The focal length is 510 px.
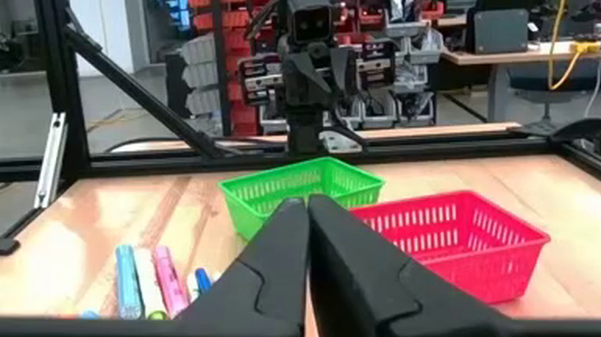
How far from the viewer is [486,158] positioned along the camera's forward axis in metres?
0.752

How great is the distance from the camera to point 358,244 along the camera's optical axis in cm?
8.1

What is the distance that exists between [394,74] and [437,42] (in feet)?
5.429

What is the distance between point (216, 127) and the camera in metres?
2.647

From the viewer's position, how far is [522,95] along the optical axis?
8.601ft

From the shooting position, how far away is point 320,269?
8.7cm

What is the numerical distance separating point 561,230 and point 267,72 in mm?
350

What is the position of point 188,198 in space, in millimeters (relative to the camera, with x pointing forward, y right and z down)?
(668, -151, 40)

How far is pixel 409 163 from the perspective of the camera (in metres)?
0.756

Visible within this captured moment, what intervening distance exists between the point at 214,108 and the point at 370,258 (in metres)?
2.614

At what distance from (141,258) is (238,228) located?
109mm

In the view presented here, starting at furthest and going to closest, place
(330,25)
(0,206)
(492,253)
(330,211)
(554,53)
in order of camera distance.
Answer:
1. (0,206)
2. (554,53)
3. (330,25)
4. (492,253)
5. (330,211)

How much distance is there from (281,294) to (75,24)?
0.755 meters

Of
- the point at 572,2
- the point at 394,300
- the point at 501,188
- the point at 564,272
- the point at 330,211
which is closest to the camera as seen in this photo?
the point at 394,300

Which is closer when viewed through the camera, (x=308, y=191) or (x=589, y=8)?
(x=308, y=191)

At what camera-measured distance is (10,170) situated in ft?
2.554

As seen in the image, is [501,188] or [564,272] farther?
[501,188]

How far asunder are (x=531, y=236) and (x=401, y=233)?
0.358ft

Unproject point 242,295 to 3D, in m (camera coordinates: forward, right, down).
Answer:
(0.063, -0.007, 0.016)

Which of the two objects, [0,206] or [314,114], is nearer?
[314,114]

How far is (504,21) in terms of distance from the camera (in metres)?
2.122

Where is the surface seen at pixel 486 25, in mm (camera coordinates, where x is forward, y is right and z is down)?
(2132, 768, -598)

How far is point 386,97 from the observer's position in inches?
86.45
